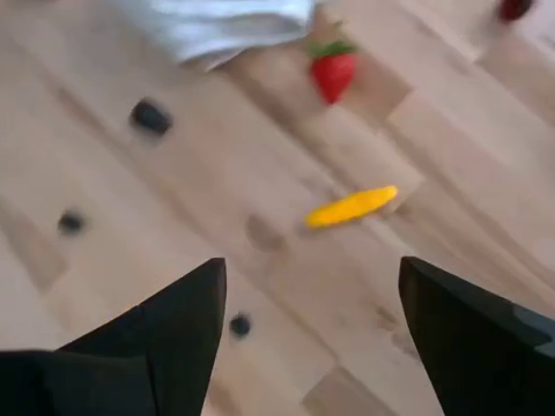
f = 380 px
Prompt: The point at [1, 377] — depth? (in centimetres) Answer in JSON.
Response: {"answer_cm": 3.6}

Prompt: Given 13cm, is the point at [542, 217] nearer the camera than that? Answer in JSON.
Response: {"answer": false}

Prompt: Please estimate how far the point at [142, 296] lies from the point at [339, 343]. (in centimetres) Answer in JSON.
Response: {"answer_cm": 14.7}

